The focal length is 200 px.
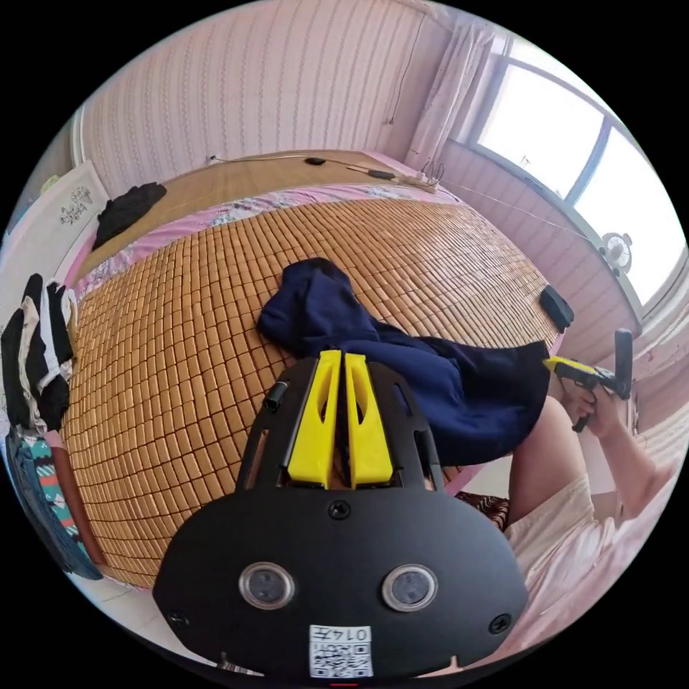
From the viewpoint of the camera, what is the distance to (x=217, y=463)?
23.8 cm

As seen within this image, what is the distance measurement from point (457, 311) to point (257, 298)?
1.532 feet

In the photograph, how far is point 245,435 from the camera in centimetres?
26.6

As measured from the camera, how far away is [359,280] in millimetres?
451

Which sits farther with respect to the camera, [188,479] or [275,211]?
[275,211]

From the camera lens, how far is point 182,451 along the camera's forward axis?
23.0cm

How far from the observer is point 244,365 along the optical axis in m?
0.32

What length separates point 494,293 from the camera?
536 mm

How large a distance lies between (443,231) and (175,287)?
91.5 cm

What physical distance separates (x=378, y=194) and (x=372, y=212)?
0.719 feet

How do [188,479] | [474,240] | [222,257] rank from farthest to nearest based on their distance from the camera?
[474,240], [222,257], [188,479]

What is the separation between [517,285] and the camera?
60.3 cm

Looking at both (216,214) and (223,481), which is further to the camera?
(216,214)

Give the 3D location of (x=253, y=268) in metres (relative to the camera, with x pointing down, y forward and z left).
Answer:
(-0.198, 0.419, 0.221)

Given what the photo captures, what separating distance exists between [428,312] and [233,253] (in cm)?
50.8

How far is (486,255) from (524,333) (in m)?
0.39

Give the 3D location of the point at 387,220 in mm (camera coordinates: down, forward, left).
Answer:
(-466, 617, -143)

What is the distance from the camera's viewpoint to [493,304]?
509mm

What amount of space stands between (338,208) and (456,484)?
2.766 feet

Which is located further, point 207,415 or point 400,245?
point 400,245

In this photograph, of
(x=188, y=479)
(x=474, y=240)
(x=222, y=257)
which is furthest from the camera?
(x=474, y=240)

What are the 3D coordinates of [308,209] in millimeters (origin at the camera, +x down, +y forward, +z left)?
(-489, 579, 135)

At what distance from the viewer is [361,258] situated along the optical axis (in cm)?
48.9
